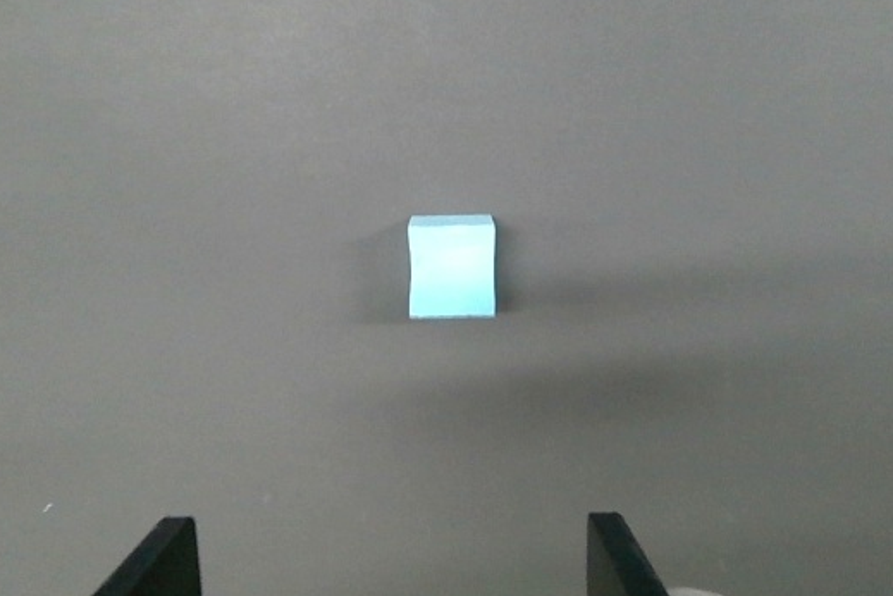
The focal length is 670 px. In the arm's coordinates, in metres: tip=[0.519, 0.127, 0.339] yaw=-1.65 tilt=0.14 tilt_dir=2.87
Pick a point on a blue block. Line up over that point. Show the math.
Blue block: at (453, 247)
Spot straight below the gripper: (433, 301)
Error right in the image ≈ 0.014 m
Error up in the image ≈ 0.036 m
Image right, in the arm's axes = (cos(yaw), sin(yaw)) = (cos(-1.65), sin(-1.65)) = (-0.079, -0.997)
Image up, in the arm's axes = (-sin(yaw), cos(yaw)) = (0.997, -0.079)
Move = error right × image right + error up × image up = 0.014 × (-0.079, -0.997) + 0.036 × (0.997, -0.079) = (0.035, -0.017) m
New position = tip + move = (0.519, 0.127) + (0.035, -0.017) = (0.554, 0.110) m
Distance to move = √(0.035² + (-0.017)²) = 0.039 m
Lined up to begin with (within 0.02 m)? 0.039 ≥ 0.02, so no
